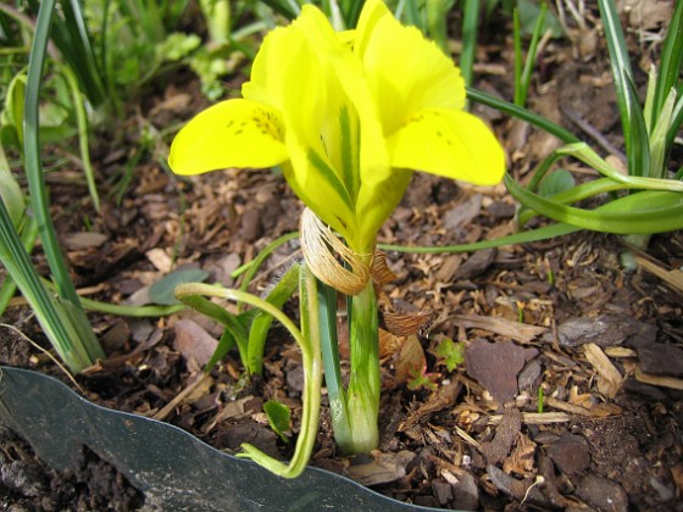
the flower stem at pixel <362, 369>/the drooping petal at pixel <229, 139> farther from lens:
The flower stem.
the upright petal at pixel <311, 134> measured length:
4.5 centimetres.
